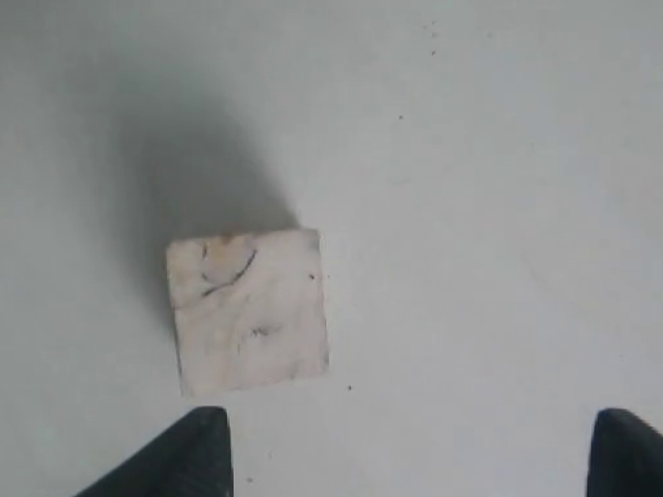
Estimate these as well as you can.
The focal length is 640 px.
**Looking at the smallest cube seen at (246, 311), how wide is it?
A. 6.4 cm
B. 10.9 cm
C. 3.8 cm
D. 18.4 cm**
C

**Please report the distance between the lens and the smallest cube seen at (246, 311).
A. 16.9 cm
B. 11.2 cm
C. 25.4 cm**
A

